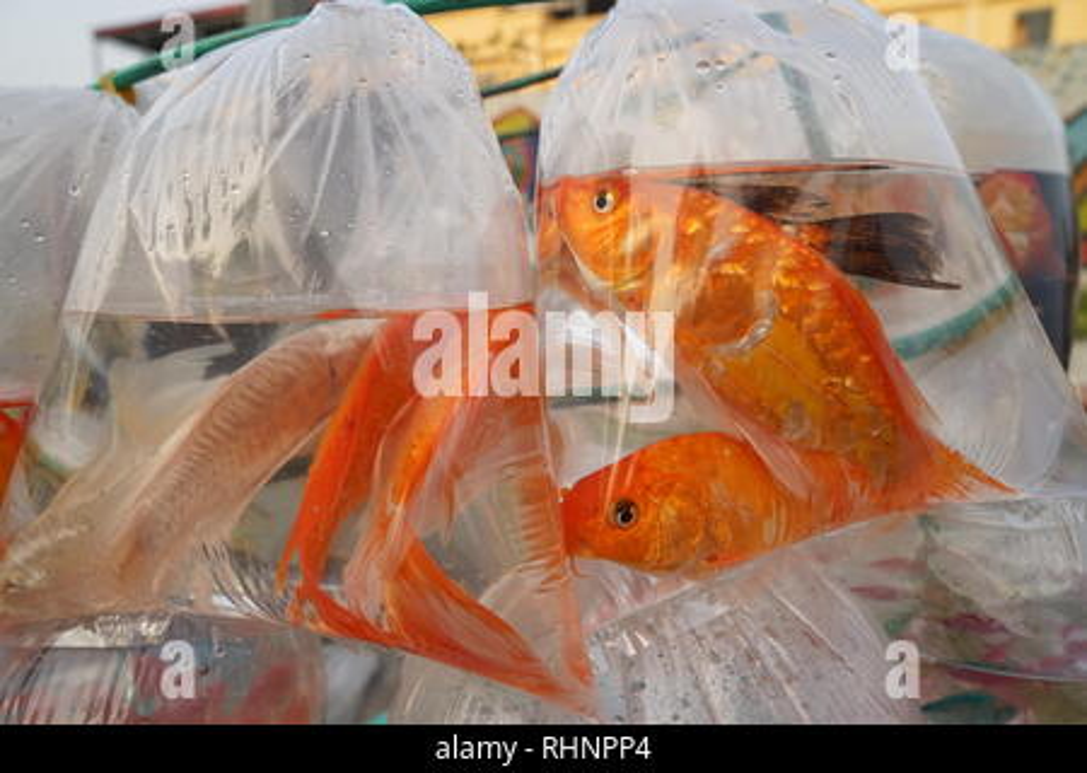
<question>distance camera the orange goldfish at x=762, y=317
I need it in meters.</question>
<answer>0.32 meters.</answer>
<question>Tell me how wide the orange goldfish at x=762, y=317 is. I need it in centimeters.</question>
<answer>6 centimeters.</answer>
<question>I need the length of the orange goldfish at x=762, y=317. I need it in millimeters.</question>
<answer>130 millimeters.</answer>
